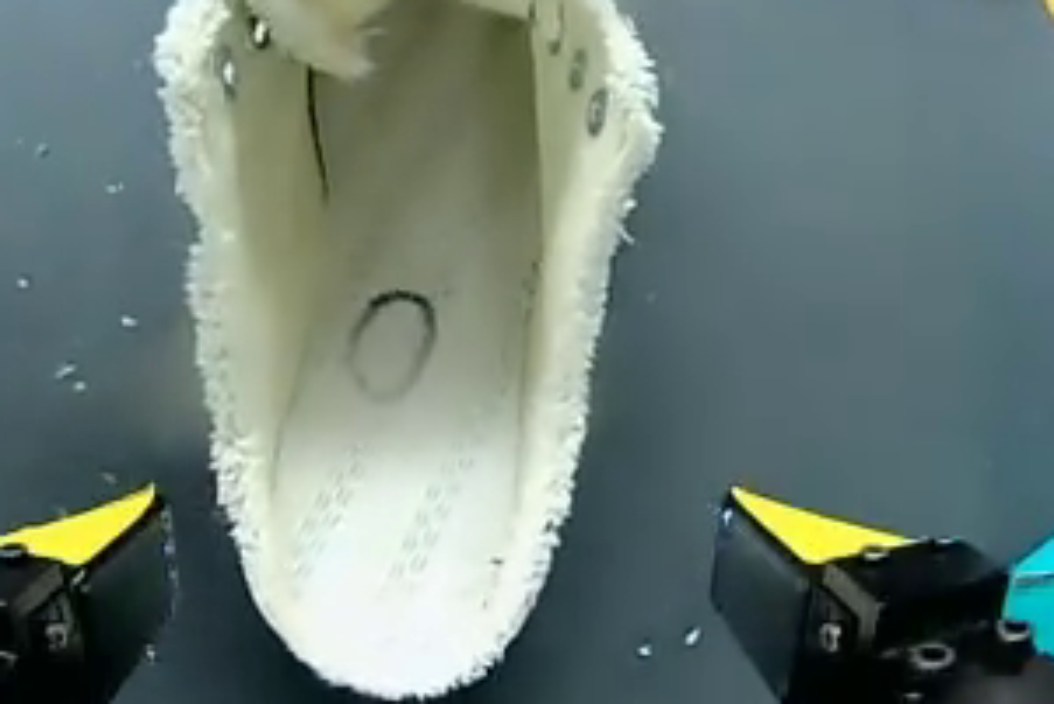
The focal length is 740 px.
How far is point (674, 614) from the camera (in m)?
0.18
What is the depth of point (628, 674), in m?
0.17
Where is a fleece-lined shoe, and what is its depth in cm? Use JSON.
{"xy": [400, 222], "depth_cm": 21.9}
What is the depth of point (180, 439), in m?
0.19
